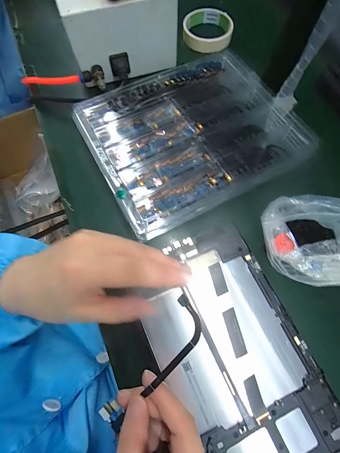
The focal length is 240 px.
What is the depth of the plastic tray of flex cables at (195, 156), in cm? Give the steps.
Edge pixels: (116, 201), (294, 113)
Physical size ~ 28.1 cm
Apparent size = sqrt((294 - 116)**2 + (201 - 113)**2) = 199 px
Distance from the camera = focal length * physical size / apparent size = 240 * 28.1 / 199 = 33.9 cm
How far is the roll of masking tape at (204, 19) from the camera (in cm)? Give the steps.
Edge pixels: (182, 30), (233, 30)
Physical size ~ 9.3 cm
Apparent size = 233 - 182 = 51 px
Distance from the camera = focal length * physical size / apparent size = 240 * 9.3 / 51 = 43.8 cm
